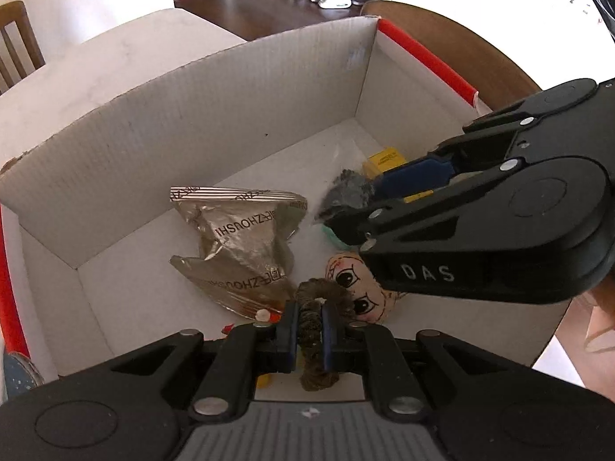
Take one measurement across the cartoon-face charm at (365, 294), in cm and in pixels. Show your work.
Real size: about 5.0 cm
Edges: (329, 260), (387, 314)
Apparent size = sqrt((387 - 329)^2 + (314 - 260)^2) = 79 px
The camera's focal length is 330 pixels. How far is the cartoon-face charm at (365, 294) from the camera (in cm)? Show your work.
Depth = focal length * real size / apparent size = 330 * 5.0 / 79 = 20.9 cm
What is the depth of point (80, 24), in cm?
75.3
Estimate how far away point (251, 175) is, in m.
0.255
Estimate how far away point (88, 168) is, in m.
0.158
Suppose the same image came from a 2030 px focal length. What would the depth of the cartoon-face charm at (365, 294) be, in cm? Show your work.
Depth = focal length * real size / apparent size = 2030 * 5.0 / 79 = 128.5 cm
